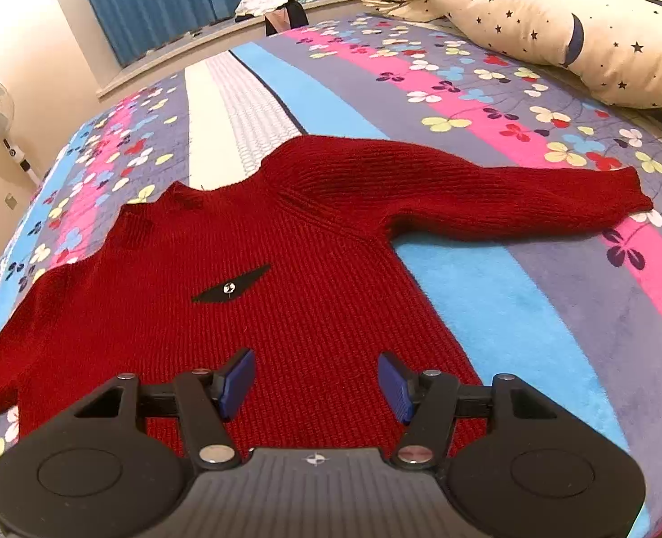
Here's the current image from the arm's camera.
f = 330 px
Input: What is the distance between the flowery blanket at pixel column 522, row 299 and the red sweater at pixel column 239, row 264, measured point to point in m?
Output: About 0.271m, straight-line.
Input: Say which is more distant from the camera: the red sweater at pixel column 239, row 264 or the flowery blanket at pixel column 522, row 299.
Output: The red sweater is deeper.
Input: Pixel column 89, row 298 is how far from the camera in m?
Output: That's 0.340m.
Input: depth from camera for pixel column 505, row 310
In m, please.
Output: 0.258m from the camera.
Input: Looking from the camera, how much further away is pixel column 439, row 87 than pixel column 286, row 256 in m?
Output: by 0.245m
